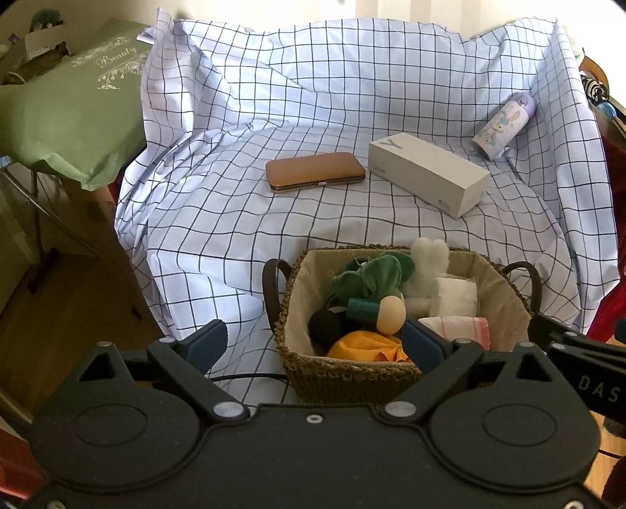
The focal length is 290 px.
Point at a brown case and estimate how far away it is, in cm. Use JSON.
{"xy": [315, 171], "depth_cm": 43.0}
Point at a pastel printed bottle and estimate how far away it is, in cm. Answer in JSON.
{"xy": [503, 125], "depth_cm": 46.2}
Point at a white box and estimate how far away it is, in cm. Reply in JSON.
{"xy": [429, 174], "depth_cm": 37.1}
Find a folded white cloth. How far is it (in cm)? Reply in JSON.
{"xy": [454, 298], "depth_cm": 28.1}
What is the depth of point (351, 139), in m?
0.563
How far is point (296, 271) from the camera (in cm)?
30.0
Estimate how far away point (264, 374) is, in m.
0.264
